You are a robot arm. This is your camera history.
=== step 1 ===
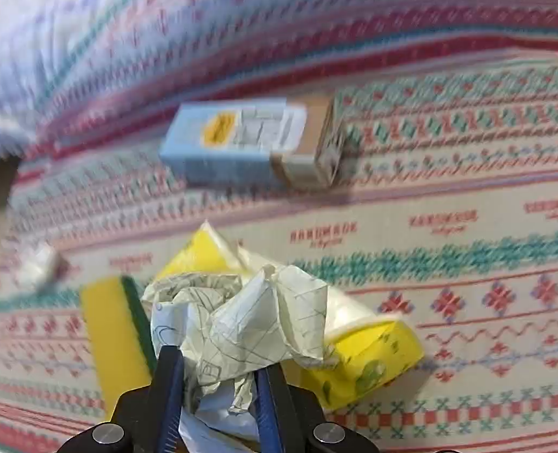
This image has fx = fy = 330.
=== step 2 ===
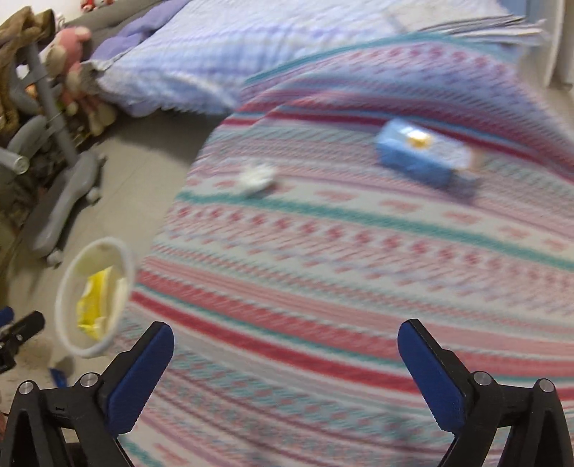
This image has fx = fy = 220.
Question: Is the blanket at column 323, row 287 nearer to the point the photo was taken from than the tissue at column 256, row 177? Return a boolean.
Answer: True

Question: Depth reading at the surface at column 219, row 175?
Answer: 30.4cm

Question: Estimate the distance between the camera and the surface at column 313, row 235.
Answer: 24.4cm

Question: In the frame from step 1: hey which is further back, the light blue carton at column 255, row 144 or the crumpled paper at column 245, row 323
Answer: The light blue carton

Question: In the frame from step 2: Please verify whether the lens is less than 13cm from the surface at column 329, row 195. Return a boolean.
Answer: False

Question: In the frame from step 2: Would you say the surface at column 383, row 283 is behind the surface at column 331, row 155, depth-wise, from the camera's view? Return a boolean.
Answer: False

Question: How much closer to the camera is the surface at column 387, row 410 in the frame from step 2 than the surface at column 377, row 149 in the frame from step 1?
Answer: 7.4cm

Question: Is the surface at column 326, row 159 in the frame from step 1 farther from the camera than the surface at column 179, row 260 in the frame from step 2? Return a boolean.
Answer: False

